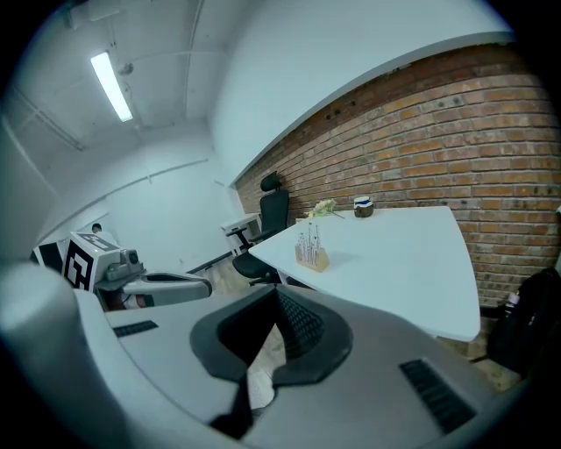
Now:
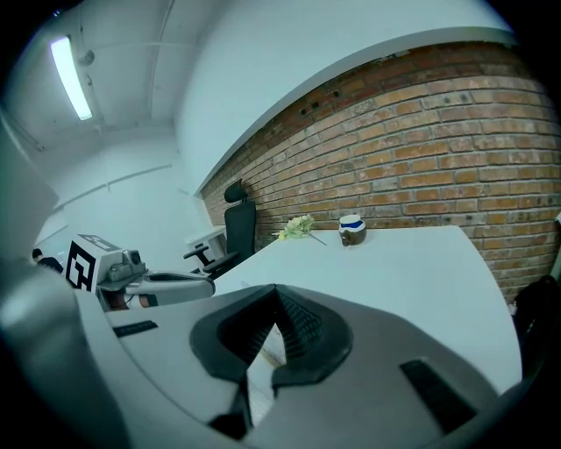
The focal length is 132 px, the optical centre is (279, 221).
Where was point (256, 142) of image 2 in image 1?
[289, 140]
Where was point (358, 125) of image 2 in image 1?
[371, 128]
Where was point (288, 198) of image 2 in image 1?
[316, 187]
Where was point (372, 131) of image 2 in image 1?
[381, 133]
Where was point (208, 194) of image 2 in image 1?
[242, 185]
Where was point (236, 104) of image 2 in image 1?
[272, 109]
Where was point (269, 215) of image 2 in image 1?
[299, 201]
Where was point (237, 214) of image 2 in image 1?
[271, 201]
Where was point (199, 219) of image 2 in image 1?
[232, 208]
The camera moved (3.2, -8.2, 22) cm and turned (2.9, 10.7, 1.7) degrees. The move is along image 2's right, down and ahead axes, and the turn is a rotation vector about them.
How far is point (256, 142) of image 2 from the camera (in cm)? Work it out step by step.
Same point in image 1: (289, 140)
Lens distortion: too large to triangulate
Depth by eye ~ 89.1 cm
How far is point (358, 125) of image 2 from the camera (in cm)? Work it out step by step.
Same point in image 1: (371, 128)
Lens distortion: too large to triangulate
Depth by eye ~ 45.2 cm
